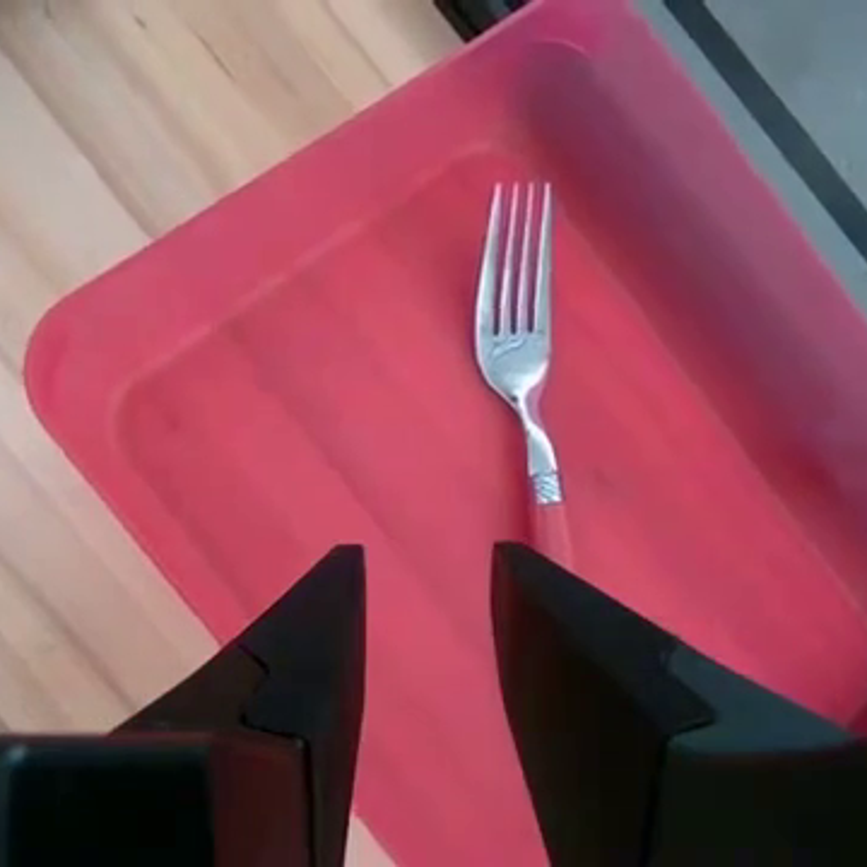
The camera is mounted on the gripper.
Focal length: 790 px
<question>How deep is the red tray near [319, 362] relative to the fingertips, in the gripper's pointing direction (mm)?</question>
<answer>139 millimeters</answer>
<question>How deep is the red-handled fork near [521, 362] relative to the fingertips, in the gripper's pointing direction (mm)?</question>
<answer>148 millimeters</answer>
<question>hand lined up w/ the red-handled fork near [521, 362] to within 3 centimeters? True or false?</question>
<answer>false</answer>
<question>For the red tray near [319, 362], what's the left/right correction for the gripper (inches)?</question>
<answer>1.0 inches left</answer>
